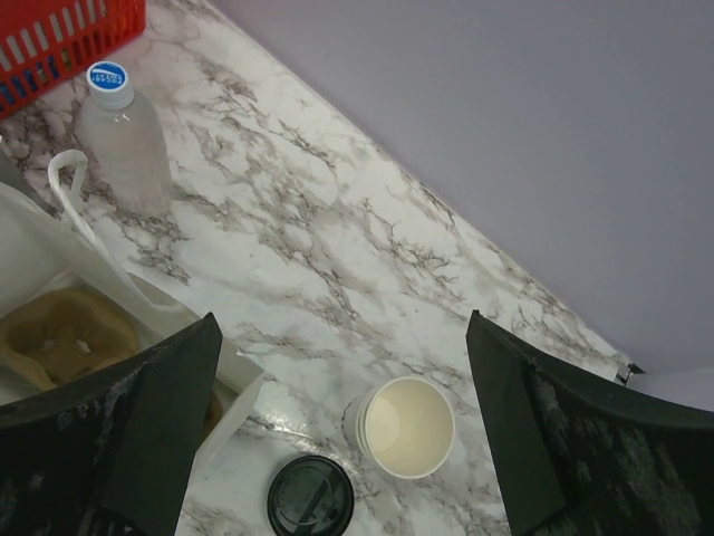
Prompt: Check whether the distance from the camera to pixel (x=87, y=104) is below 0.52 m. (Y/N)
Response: Y.

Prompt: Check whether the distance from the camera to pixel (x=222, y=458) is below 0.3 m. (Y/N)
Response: N.

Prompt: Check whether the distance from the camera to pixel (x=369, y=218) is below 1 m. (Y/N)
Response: Y.

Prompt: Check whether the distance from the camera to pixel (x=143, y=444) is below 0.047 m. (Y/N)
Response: N.

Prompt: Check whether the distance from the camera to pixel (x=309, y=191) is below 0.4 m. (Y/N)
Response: N.

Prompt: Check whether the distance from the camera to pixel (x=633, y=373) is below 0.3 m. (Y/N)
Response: N.

